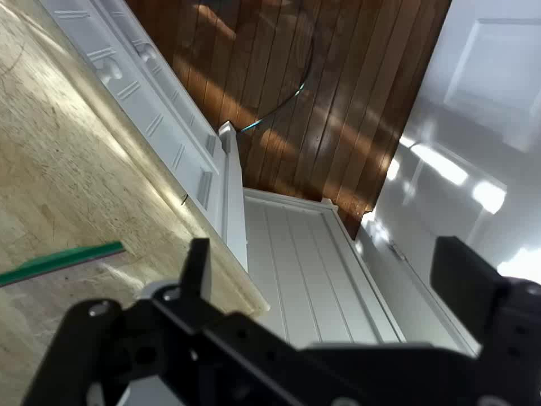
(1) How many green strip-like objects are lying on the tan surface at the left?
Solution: Just one.
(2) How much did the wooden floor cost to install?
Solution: The photo can't show what the floor cost, so I can't tell.
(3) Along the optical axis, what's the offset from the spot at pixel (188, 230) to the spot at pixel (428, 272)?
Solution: 615mm
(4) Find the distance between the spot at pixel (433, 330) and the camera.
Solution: 1006mm
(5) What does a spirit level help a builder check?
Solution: It helps check whether a surface is perfectly horizontal or vertical.
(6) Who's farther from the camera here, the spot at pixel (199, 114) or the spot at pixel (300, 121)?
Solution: the spot at pixel (300, 121)
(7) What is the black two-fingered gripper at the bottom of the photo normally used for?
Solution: It is normally used for grasping and holding objects.
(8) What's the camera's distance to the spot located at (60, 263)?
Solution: 481mm
